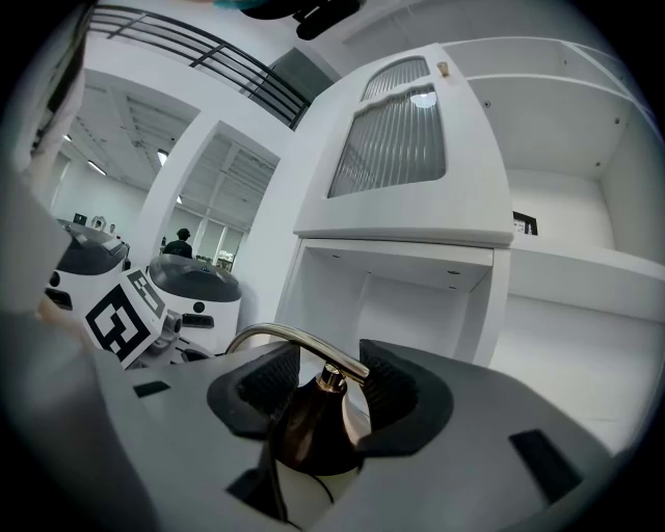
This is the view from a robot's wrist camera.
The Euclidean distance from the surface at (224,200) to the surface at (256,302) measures three hundred forty-two centimetres.
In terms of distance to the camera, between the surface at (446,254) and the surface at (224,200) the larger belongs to the surface at (224,200).
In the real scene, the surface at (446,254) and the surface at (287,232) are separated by eighty-five centimetres, point to point.
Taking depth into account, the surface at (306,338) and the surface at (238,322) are one hundred nineteen centimetres apart.
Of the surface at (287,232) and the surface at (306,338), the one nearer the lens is the surface at (306,338).
